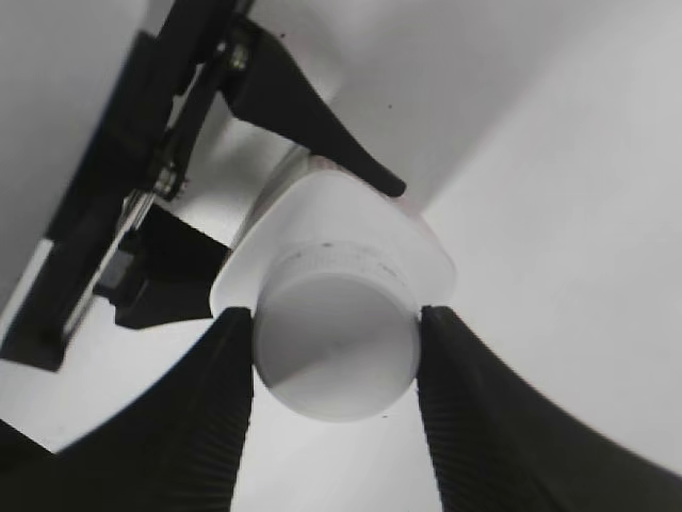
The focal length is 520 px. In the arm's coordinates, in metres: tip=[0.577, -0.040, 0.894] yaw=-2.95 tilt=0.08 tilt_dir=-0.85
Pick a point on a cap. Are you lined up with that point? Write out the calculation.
Cap: at (335, 357)
Going straight down, the gripper lands at: (338, 346)
Error right in the picture ≈ 0.000 m
Error up in the picture ≈ 0.003 m
Picture right, in the arm's axes = (cos(yaw), sin(yaw)) = (cos(-2.95), sin(-2.95)) = (-0.982, -0.190)
Picture up, in the arm's axes = (-sin(yaw), cos(yaw)) = (0.190, -0.982)
Move = error right × picture right + error up × picture up = 0.000 × (-0.982, -0.190) + 0.003 × (0.190, -0.982) = (0.001, -0.003) m
Target = tip + move = (0.577, -0.040) + (0.001, -0.003) = (0.578, -0.043) m
Length of the move = √(0.001² + (-0.003)²) = 0.003 m
Lined up (within 0.02 m)? 0.003 < 0.02, so yes
